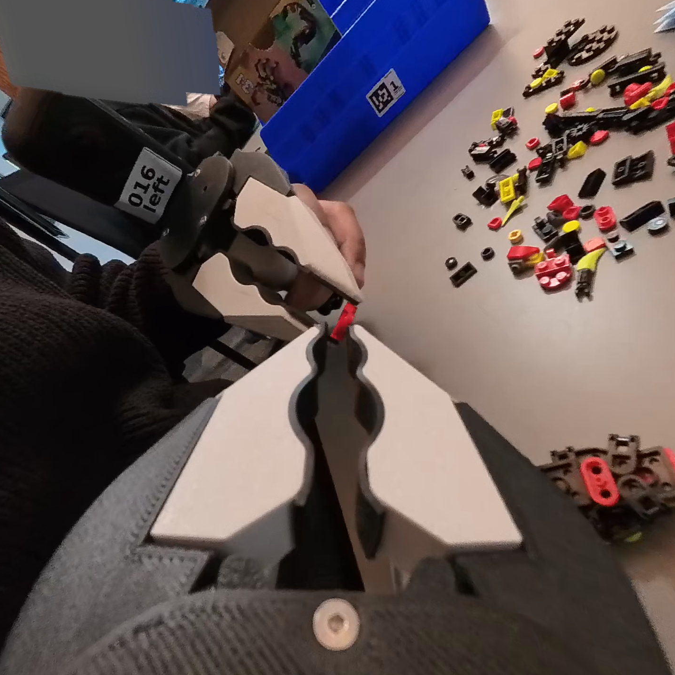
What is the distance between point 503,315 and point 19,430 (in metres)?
0.24

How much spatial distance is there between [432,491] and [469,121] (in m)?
0.38

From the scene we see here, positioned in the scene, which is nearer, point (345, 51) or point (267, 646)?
point (267, 646)

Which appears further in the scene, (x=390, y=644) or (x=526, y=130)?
(x=526, y=130)

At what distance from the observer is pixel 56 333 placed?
20.4 cm

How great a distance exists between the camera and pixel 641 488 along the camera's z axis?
118 mm

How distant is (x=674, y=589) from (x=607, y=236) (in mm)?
154

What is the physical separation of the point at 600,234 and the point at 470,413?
0.17 m

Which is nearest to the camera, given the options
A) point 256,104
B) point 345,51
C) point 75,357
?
point 75,357

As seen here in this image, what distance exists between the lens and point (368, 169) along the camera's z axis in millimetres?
455

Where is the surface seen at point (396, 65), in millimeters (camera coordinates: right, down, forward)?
(67, -304, 448)

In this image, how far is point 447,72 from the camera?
1.497 ft

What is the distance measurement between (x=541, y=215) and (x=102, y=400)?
0.28 metres

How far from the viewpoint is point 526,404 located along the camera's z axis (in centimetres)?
17.6

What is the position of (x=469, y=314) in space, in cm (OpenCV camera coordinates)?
(8.0, -1.3, 23.1)

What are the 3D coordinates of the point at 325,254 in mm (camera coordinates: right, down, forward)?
(-5, -35, 164)

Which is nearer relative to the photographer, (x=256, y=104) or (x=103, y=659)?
(x=103, y=659)

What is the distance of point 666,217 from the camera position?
183 mm

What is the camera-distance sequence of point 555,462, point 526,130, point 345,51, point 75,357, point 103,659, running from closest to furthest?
point 103,659 → point 555,462 → point 75,357 → point 526,130 → point 345,51

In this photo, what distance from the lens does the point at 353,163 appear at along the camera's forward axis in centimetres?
49.8

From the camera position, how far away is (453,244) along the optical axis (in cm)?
27.8

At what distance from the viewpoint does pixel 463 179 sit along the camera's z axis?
31.5 centimetres

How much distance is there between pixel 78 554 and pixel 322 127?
496mm
